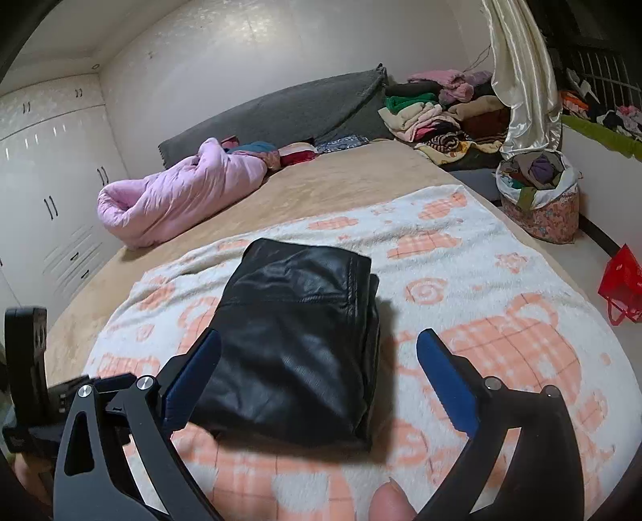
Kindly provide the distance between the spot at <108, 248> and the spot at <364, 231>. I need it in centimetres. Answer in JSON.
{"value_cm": 262.6}
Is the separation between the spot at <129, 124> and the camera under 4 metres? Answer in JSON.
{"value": true}
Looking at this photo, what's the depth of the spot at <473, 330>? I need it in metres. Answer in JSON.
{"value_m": 0.262}
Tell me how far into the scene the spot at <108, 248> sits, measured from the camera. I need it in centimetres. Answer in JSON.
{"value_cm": 185.0}
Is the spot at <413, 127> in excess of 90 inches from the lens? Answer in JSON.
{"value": false}
